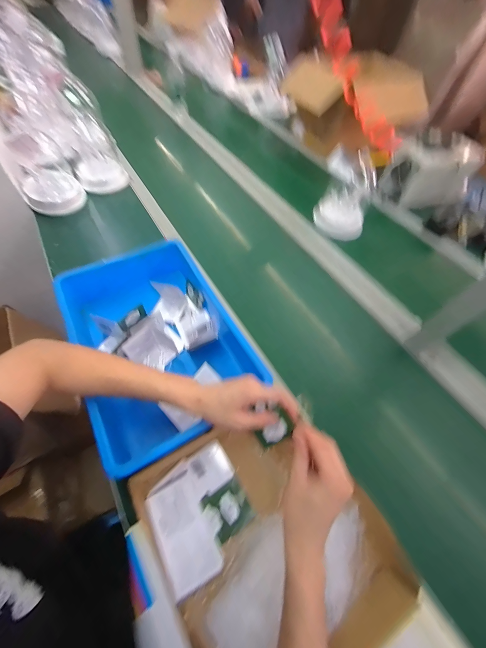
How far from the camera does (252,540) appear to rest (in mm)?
370

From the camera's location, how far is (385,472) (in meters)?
0.42

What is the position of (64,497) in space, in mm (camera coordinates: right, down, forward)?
(-609, 592, 886)

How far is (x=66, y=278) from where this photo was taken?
0.53 m

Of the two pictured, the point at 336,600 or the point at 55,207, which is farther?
the point at 55,207

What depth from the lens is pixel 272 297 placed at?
813mm

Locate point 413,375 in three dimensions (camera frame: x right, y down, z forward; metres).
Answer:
(0.357, 0.107, 0.546)

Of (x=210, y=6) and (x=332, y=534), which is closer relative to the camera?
(x=332, y=534)

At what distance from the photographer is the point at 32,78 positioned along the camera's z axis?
2.805ft

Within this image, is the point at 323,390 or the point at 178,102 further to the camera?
the point at 178,102

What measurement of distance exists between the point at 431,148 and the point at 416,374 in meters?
0.71

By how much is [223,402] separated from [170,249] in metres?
0.39

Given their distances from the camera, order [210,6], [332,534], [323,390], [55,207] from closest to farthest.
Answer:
[332,534] < [323,390] < [55,207] < [210,6]

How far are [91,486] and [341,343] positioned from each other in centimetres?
98.1

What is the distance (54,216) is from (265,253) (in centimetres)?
63.1

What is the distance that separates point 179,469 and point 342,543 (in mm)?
260

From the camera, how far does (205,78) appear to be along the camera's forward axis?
4.974 ft

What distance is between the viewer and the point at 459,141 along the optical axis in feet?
2.48

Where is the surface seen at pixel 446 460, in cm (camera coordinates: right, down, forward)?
(29.6, 19.8, 37.8)

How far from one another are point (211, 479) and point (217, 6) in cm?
256.8

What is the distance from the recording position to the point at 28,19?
3.817ft

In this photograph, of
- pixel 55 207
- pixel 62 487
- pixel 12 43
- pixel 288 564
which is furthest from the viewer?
pixel 12 43

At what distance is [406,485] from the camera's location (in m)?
0.38
